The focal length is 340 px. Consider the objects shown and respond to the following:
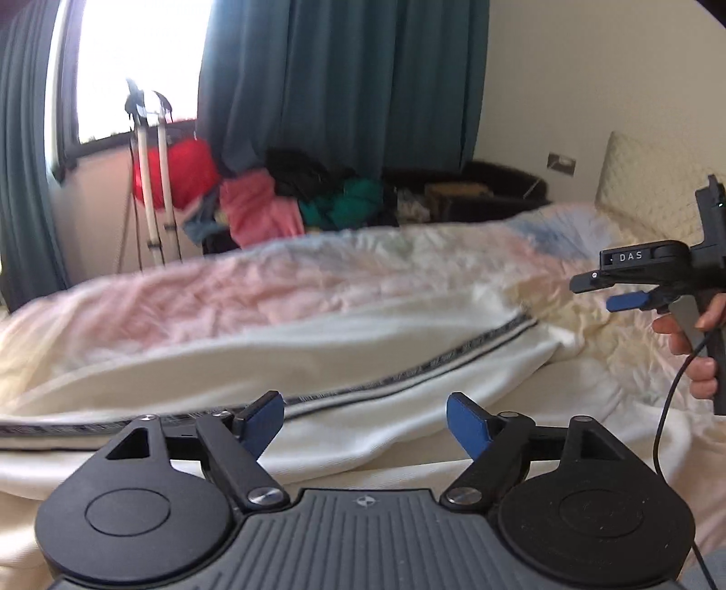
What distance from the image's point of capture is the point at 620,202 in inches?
42.56

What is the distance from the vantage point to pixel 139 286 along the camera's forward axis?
48.1 cm

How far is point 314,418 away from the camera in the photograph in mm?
276

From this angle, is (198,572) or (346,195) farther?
(346,195)

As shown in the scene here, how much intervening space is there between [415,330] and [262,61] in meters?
1.484

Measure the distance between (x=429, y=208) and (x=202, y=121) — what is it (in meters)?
1.112

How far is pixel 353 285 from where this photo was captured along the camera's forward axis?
1.879ft

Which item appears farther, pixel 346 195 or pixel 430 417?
pixel 346 195

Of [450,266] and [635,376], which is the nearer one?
[635,376]

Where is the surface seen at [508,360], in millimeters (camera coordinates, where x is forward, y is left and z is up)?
(398, -180, -51)

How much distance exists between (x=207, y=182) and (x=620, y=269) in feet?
4.215

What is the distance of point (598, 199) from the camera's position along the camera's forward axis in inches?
46.29

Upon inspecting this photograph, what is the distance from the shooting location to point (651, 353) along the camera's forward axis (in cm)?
47.7

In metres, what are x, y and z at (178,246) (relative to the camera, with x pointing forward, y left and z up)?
(1.202, 0.747, 0.291)

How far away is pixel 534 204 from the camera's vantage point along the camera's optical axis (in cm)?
132.9

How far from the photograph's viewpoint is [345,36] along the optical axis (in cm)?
124.0

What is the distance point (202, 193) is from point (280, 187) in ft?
1.101
